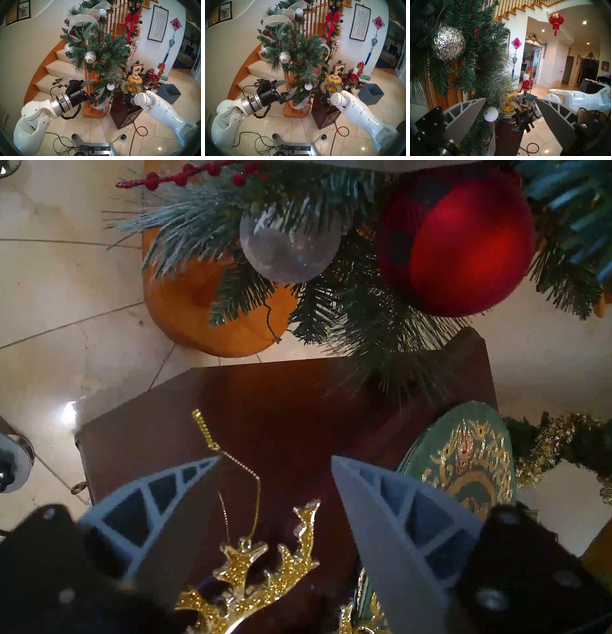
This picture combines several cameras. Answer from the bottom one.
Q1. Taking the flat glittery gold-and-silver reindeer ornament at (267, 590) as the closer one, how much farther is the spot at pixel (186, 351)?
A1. The gap is 66.4 cm.

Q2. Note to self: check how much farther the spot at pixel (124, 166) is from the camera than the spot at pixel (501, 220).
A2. by 51.8 cm

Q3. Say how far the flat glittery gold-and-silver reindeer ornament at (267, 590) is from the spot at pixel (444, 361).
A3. approx 19.1 cm

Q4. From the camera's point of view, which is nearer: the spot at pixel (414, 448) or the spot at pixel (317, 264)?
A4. The nearer one is the spot at pixel (414, 448).

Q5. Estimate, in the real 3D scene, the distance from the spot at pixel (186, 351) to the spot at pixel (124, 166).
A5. approx 48.9 cm

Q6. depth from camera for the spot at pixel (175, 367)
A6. It's about 76.5 cm away.

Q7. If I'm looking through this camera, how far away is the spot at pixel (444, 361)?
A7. Approximately 23.3 cm.

